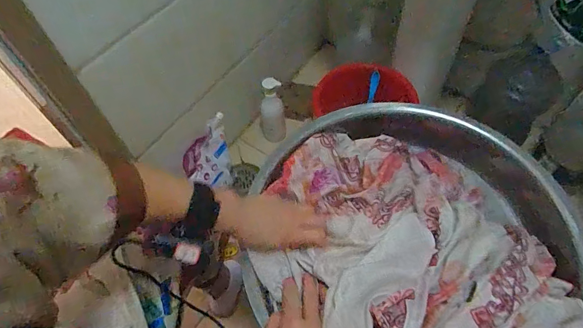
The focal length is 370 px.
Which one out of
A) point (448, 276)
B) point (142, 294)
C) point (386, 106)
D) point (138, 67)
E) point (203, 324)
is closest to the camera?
point (448, 276)

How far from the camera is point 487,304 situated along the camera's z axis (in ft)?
1.367

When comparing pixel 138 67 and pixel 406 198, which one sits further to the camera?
pixel 138 67

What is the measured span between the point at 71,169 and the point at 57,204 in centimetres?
3.2

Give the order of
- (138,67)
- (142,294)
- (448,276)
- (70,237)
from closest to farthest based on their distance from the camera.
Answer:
(70,237) → (448,276) → (142,294) → (138,67)

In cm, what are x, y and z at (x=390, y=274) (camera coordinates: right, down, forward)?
(11.2, 12.6, 42.2)

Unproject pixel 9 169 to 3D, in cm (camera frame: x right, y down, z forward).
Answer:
(-22.1, 0.5, 29.1)

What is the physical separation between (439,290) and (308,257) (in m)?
0.163

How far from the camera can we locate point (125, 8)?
772mm

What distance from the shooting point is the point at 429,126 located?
2.131 feet

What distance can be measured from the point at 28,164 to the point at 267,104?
0.965 m

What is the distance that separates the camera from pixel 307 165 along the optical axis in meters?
0.574

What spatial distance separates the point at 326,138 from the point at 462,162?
249 millimetres

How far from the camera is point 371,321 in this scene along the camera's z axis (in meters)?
0.409

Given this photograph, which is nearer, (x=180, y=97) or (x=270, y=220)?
(x=270, y=220)

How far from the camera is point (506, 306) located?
414 mm

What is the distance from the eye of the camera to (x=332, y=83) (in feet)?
4.037

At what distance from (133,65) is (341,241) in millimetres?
704

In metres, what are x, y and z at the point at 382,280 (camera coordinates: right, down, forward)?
(0.103, 0.132, 0.421)

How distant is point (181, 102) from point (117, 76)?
7.72 inches

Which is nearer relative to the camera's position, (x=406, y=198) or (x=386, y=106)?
(x=406, y=198)

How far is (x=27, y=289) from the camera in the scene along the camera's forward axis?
297 mm

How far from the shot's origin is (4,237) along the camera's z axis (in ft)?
0.885
